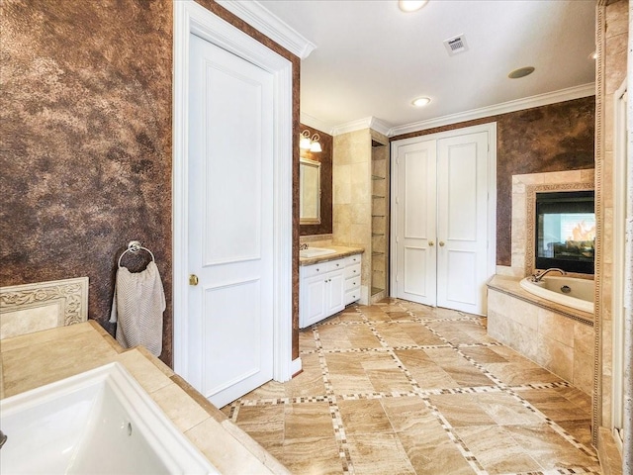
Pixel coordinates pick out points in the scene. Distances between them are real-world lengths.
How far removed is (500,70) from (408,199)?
6.18 feet

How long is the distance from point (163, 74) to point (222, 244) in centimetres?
94

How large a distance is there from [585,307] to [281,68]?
9.38 ft

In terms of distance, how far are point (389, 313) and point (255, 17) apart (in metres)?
3.32

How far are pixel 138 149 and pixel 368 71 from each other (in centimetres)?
212

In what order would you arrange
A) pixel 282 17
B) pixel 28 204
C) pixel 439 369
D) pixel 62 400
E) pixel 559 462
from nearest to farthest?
1. pixel 62 400
2. pixel 28 204
3. pixel 559 462
4. pixel 282 17
5. pixel 439 369

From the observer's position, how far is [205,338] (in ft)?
5.61

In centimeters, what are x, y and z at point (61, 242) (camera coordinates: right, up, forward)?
(-99, -2, 111)

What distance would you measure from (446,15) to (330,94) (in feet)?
4.60

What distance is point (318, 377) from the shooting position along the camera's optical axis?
86.5 inches

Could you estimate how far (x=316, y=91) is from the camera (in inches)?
119

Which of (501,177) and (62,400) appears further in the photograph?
(501,177)

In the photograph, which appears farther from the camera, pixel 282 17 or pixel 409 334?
pixel 409 334

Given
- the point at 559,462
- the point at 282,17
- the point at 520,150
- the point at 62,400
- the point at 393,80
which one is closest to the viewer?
the point at 62,400

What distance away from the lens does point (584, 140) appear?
2.95 m

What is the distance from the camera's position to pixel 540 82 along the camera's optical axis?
9.24 ft

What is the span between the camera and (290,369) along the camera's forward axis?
215cm

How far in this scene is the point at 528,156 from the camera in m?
3.25

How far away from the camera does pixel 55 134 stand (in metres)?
1.09

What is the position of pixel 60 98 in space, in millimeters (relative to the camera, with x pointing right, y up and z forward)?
(-989, 538, 1101)

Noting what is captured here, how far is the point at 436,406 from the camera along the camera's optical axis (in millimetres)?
1871

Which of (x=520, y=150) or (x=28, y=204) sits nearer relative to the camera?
(x=28, y=204)

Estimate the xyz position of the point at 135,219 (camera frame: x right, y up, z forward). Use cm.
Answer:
(-84, 8, 132)
